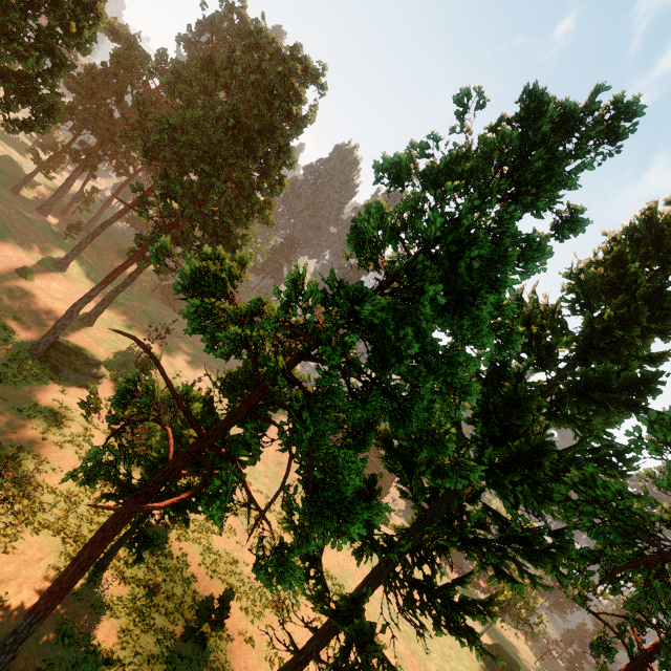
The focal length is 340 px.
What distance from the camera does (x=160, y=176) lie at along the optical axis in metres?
34.8

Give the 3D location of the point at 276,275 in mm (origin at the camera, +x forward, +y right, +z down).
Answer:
(78562, -13871, -14117)

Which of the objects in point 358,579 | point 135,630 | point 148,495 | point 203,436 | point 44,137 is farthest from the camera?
point 44,137

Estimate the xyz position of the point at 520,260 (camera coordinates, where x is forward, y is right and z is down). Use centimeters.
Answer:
(859, 474, -192)

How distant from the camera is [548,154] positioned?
768 centimetres

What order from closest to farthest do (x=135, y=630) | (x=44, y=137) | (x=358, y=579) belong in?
(x=135, y=630), (x=358, y=579), (x=44, y=137)

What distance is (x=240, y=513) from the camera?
3025 centimetres

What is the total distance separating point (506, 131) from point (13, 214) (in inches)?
2122

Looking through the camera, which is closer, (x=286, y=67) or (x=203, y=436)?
(x=203, y=436)

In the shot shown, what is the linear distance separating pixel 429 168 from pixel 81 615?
2233 centimetres

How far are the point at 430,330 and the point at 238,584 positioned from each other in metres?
25.7

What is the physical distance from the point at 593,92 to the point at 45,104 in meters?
30.4

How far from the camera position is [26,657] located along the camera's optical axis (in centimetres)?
1226

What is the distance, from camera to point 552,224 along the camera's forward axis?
9555mm

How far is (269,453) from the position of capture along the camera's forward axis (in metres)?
44.0

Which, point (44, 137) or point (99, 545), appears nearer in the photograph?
point (99, 545)

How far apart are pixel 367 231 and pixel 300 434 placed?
4.36 m

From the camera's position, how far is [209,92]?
3719 cm

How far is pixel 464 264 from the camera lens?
7.03m

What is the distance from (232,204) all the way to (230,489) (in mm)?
27828

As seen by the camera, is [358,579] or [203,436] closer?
[203,436]

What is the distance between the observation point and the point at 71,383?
27.5 m

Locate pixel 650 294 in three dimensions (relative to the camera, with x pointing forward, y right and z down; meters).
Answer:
(12.45, 11.69, -1.54)
